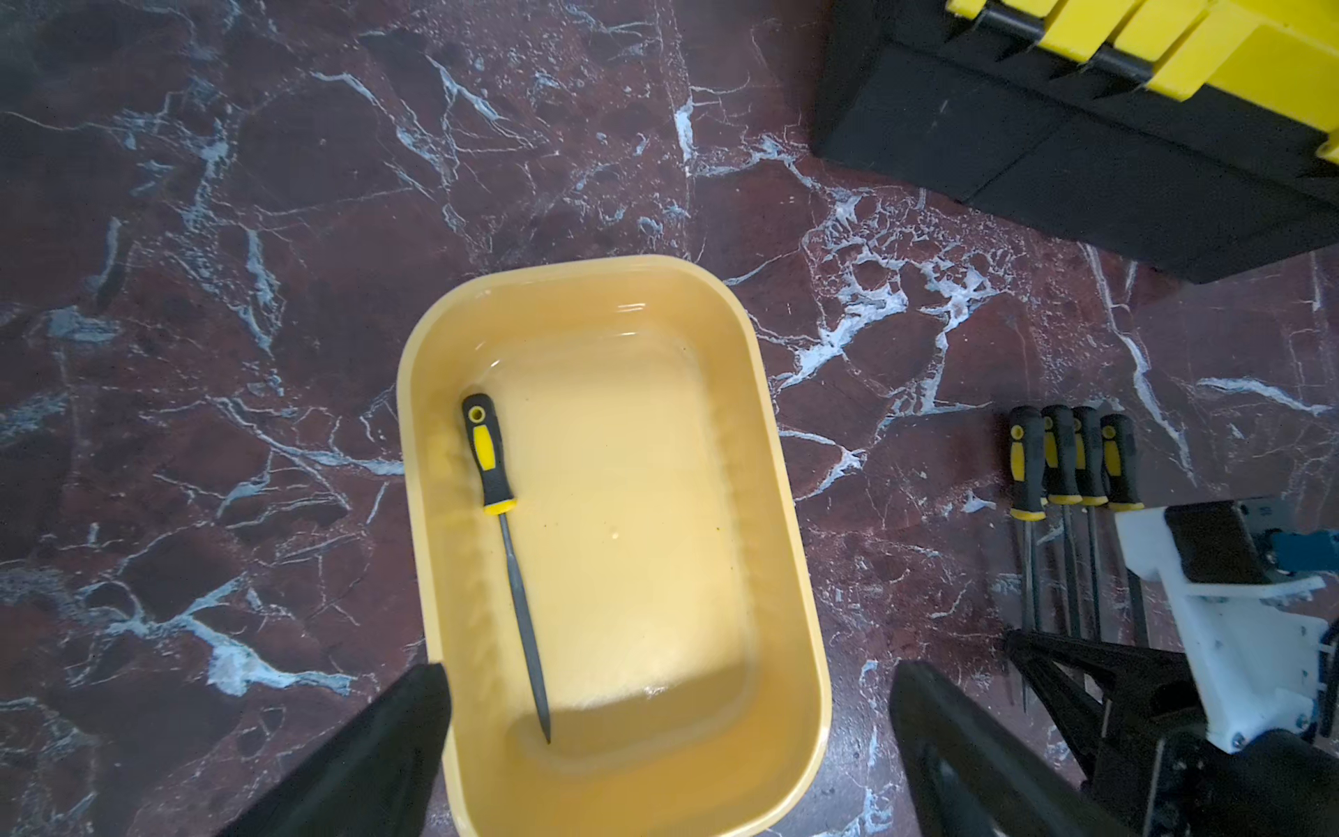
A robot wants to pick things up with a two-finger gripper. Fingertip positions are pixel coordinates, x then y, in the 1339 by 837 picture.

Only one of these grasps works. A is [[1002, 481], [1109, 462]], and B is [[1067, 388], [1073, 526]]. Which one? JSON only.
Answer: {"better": "B", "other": "blocked"}

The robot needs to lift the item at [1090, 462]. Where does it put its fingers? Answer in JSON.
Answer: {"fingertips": [[1047, 395], [1064, 514]]}

